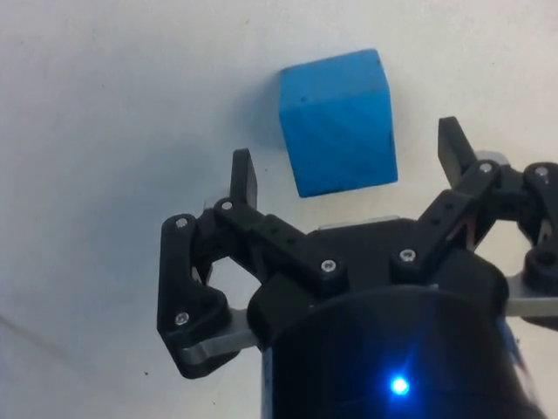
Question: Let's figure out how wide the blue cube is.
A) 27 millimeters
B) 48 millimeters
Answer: B) 48 millimeters

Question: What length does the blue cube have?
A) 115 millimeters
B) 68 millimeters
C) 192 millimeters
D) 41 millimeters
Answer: B) 68 millimeters

